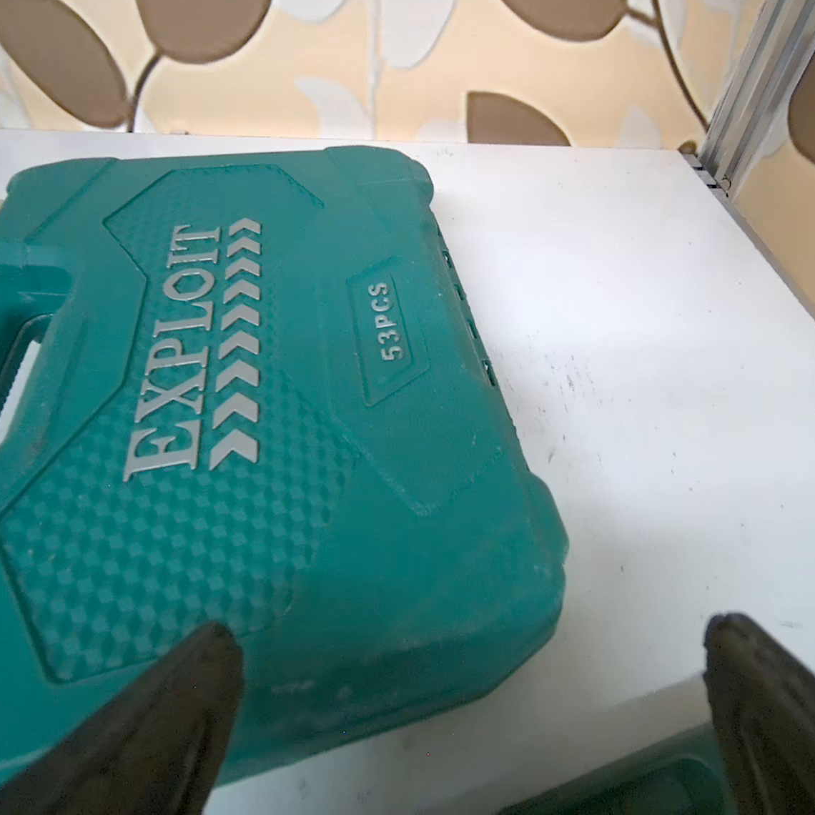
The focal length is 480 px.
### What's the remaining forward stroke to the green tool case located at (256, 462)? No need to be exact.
about 5 cm

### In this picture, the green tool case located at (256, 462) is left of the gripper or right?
left

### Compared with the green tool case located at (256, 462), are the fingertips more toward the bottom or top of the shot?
bottom

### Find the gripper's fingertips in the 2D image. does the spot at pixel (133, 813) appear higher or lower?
lower

